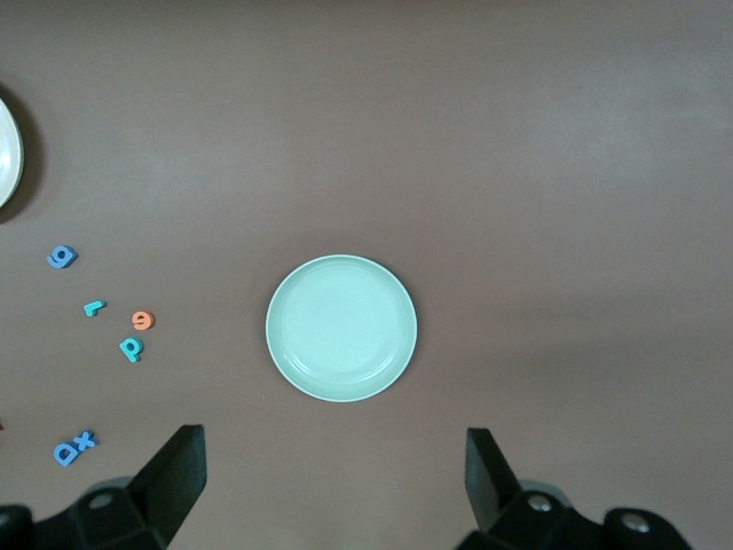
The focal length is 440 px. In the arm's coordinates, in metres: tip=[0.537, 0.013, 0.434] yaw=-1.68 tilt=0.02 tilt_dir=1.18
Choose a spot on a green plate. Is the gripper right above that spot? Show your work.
Green plate: pixel (341, 328)
Where the gripper would land: (364, 286)
Error right in the picture ≈ -0.032 m
Error up in the picture ≈ -0.057 m
Picture right, in the arm's axes = (cos(yaw), sin(yaw)) = (cos(-1.68), sin(-1.68)) = (-0.109, -0.994)
Picture up, in the arm's axes = (-sin(yaw), cos(yaw)) = (0.994, -0.109)
Move = error right × picture right + error up × picture up = -0.032 × (-0.109, -0.994) + (-0.057) × (0.994, -0.109) = (-0.053, 0.038) m
New position = tip + move = (0.537, 0.013) + (-0.053, 0.038) = (0.484, 0.051) m
Length of the move = √((-0.053)² + 0.038²) = 0.065 m
Lined up (within 0.02 m)? 0.065 ≥ 0.02, so no
